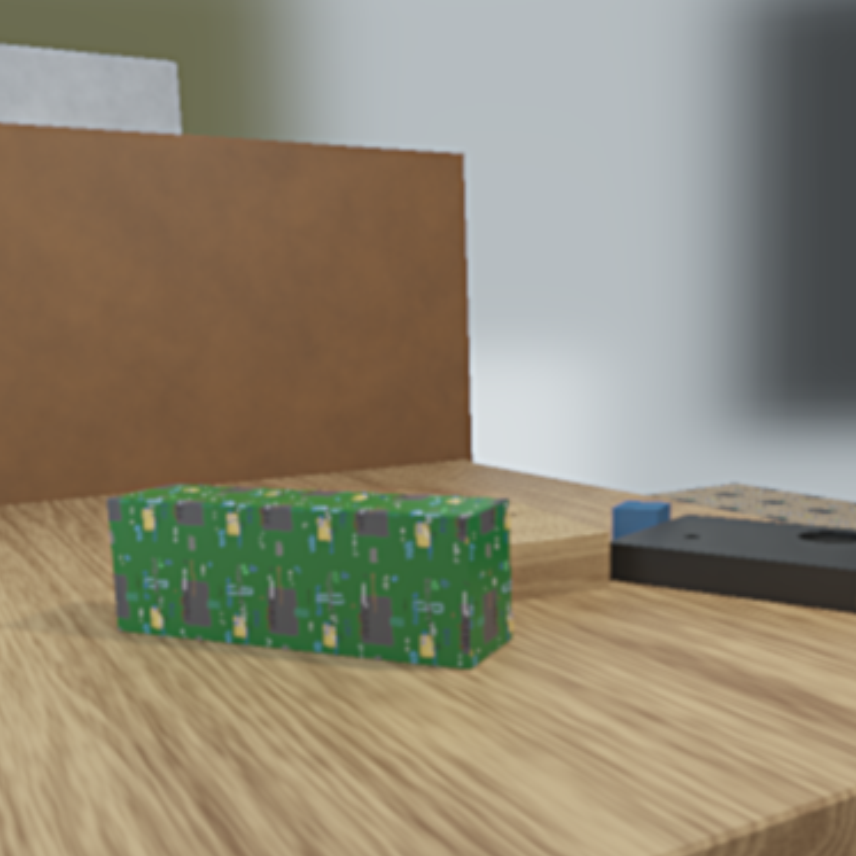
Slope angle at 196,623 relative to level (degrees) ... 90
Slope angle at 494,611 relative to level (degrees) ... 90
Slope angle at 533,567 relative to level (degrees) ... 90
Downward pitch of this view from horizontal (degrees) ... 5
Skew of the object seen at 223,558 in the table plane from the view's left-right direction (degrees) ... 26
